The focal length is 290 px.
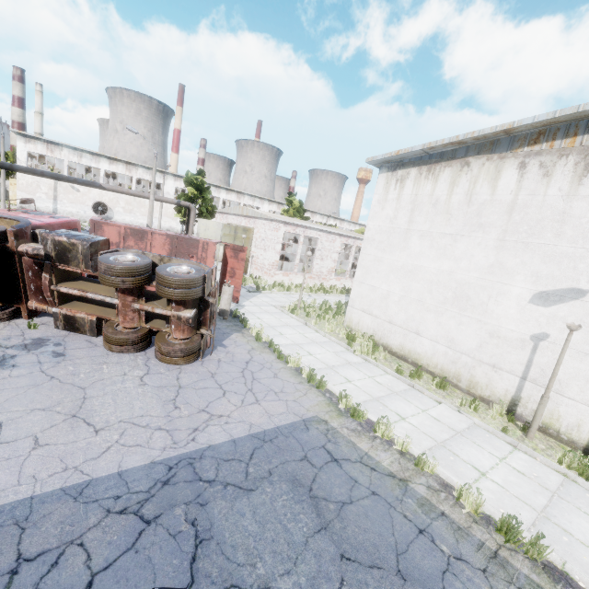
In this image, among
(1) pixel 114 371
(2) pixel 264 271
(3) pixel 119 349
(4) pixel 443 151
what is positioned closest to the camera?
(1) pixel 114 371

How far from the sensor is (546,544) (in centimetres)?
493

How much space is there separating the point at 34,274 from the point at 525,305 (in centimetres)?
1471

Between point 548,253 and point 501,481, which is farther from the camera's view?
point 548,253

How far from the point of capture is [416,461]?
6109 millimetres

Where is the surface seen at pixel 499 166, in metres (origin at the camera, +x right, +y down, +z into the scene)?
(6.70, -4.20, 9.63)

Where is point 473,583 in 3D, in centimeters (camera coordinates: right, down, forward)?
(248, 402, 409)

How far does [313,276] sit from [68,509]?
2270 centimetres

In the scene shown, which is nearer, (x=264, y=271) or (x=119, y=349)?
(x=119, y=349)

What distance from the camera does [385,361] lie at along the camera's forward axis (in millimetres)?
11773

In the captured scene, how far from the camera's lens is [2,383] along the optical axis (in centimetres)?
623

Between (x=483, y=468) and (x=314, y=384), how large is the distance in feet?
14.4

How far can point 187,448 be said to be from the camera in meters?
5.46

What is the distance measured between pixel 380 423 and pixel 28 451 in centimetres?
671

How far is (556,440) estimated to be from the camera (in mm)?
8289

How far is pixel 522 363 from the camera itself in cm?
897

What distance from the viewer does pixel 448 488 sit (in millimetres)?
5746

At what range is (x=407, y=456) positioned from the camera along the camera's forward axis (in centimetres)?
641

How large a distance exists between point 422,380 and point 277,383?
5589 millimetres

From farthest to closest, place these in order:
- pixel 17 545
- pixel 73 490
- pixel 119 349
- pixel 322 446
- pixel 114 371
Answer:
pixel 119 349, pixel 114 371, pixel 322 446, pixel 73 490, pixel 17 545

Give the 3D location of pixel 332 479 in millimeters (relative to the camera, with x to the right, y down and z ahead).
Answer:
(700, 3399, 5398)

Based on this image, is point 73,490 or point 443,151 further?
point 443,151

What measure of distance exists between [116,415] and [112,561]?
9.50 feet
